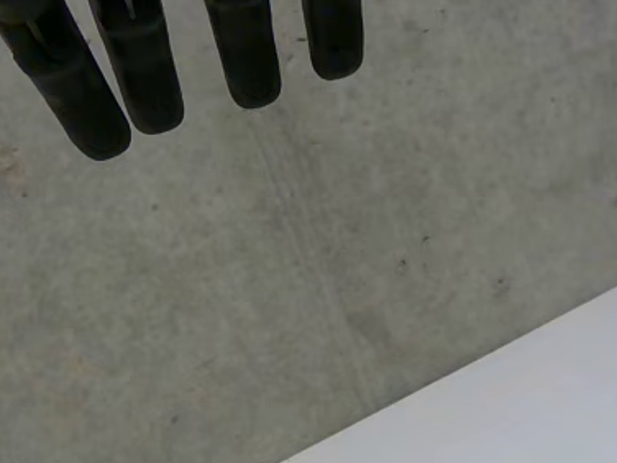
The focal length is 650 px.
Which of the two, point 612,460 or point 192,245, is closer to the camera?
point 612,460

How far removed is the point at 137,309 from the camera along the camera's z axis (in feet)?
2.210

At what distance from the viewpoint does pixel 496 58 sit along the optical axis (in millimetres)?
773

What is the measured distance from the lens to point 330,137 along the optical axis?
722mm

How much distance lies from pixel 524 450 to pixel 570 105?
17.57 inches

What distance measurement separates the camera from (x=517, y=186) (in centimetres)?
78.9

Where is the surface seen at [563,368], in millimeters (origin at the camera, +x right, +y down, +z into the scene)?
(281, 151, 685)

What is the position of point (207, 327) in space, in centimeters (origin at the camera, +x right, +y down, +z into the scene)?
(-10.8, 10.4, 69.4)

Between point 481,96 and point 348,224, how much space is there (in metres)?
0.225

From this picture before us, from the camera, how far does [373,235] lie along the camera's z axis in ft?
2.429

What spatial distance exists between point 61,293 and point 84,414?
12.9cm

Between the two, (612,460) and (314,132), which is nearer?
(612,460)

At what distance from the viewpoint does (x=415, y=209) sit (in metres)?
0.754

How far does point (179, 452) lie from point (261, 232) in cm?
25.5

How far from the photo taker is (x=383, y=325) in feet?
2.459

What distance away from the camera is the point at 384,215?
0.743 meters

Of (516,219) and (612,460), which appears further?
(516,219)

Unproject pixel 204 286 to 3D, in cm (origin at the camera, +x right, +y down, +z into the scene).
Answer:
(-11.0, 6.0, 69.1)

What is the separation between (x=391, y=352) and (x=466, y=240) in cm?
16.3

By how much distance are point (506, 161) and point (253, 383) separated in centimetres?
40.2

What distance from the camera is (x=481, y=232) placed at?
77.8 cm
